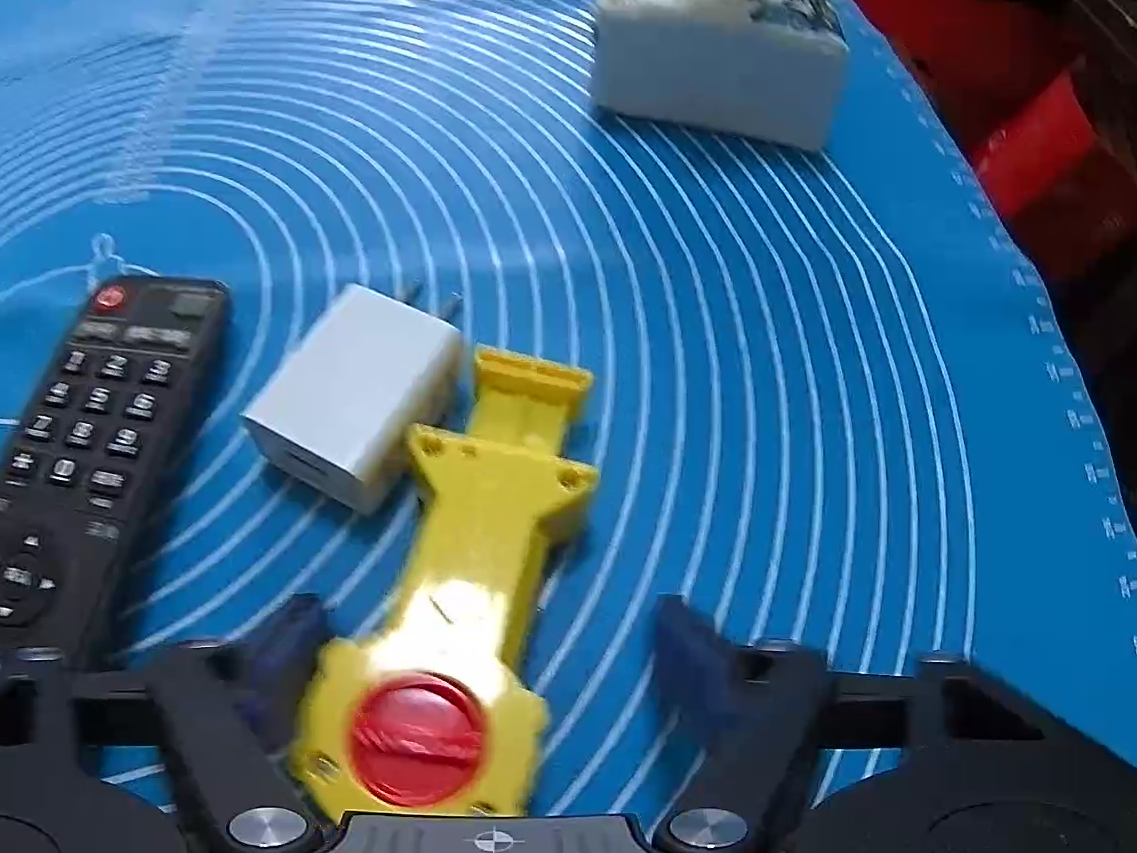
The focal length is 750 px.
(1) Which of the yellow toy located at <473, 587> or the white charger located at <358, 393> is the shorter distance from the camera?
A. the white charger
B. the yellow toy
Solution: B
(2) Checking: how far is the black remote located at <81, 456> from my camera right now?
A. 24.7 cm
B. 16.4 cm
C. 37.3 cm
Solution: B
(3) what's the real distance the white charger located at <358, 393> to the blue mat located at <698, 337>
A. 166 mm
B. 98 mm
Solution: B
